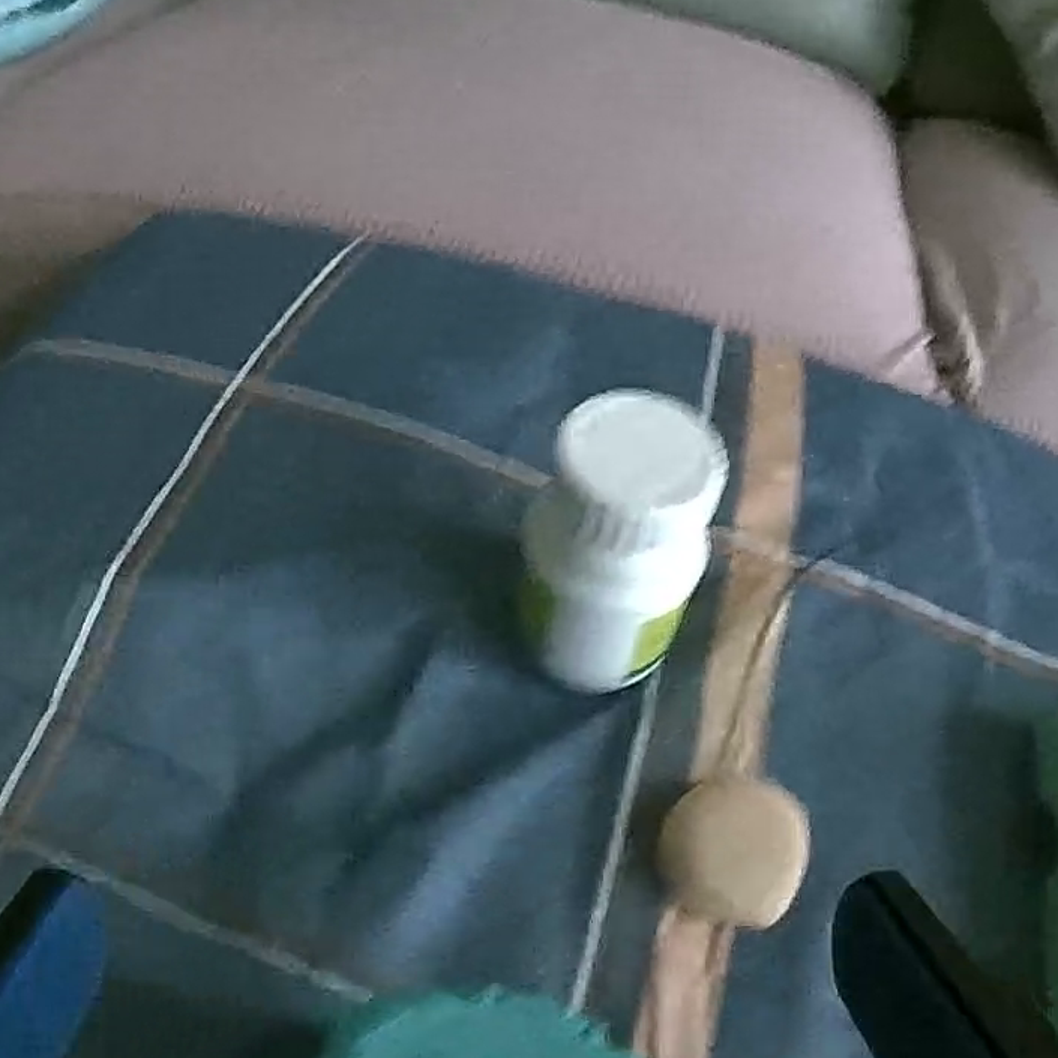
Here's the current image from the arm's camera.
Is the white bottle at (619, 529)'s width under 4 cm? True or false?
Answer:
False.
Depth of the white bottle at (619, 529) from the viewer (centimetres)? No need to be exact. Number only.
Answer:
25
